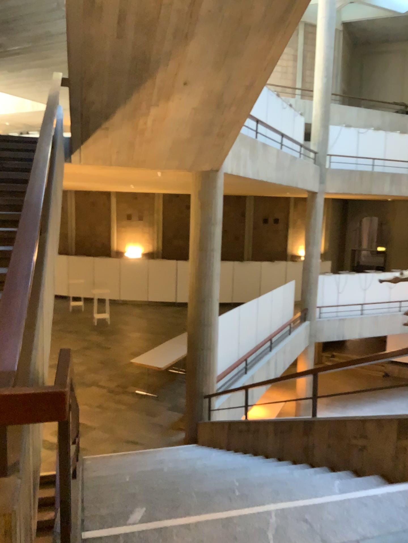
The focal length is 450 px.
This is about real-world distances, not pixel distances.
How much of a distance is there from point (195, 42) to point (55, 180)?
2.18 metres

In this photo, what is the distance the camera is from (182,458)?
448 cm

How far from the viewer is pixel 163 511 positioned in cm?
248

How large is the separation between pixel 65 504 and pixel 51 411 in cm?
49

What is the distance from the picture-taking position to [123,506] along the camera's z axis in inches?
107

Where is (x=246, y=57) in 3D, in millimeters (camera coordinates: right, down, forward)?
(462, -2224, 4840)

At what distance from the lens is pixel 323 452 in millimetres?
3688

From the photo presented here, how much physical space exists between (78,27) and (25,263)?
10.4 feet

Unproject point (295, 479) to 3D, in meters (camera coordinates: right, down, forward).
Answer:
(0.62, 1.44, 3.06)

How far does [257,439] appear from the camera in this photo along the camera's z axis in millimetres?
4762

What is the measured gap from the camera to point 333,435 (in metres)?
3.61

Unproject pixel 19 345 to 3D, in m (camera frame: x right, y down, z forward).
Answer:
(-0.76, 0.33, 1.88)

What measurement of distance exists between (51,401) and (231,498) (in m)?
1.49

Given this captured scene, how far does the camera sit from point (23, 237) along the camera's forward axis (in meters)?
2.50

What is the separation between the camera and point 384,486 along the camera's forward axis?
107 inches

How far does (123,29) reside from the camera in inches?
179
